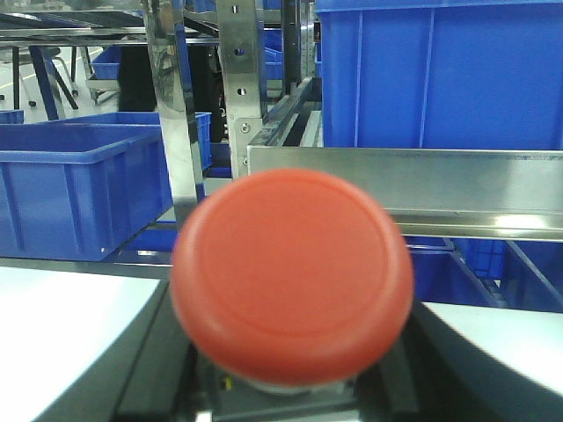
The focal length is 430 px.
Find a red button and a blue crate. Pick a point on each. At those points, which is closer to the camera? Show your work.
Red button: pixel (292, 272), depth ≈ 7.6 cm
Blue crate: pixel (83, 186), depth ≈ 62.6 cm
Comparison: 7.6 < 62.6
Closer to the camera: red button
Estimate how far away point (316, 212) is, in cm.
8.4
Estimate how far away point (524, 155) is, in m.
0.43
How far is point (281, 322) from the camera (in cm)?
7.0
